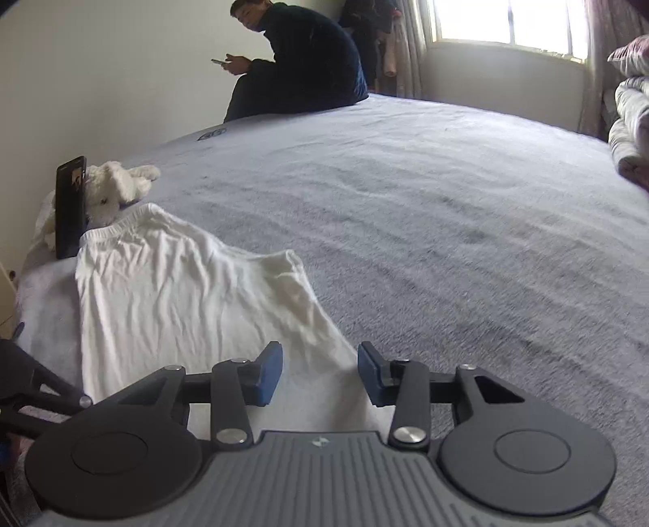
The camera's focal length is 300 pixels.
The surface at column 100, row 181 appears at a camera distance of 381 mm.
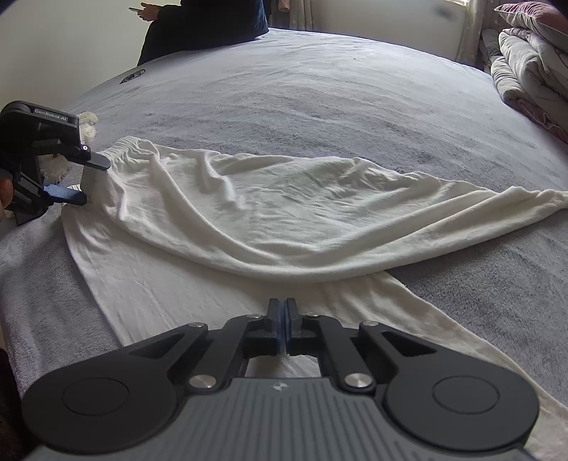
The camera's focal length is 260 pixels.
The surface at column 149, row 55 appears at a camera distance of 973 mm.
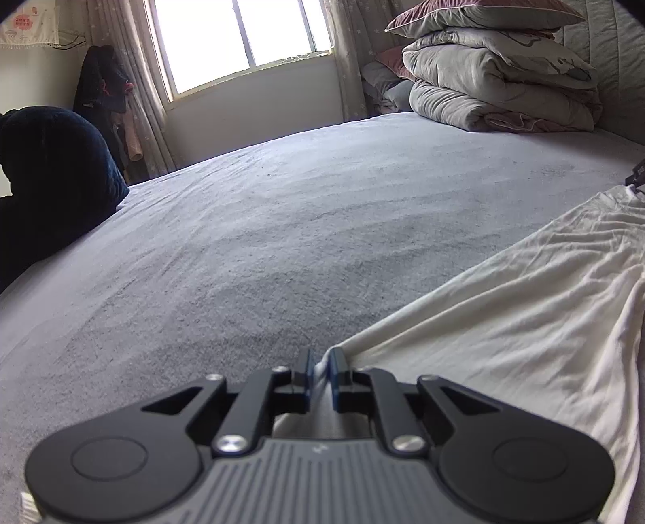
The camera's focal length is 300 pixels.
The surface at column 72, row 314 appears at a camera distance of 285 mm.
